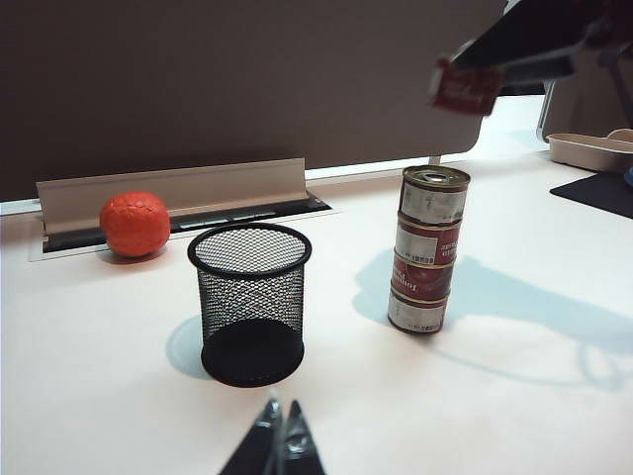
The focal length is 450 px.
Seen from the camera, point (36, 24) lies further off than point (431, 299) by about 132 mm.
The distance from the camera to point (511, 381) comes out to 356 mm.
Between point (12, 44) and point (161, 362), the nearer to the camera turns out to be point (161, 362).
Between point (210, 35) and point (396, 30), the one closer to the camera is point (210, 35).
As the crow flies, point (431, 299) to point (396, 30) is 530 mm.
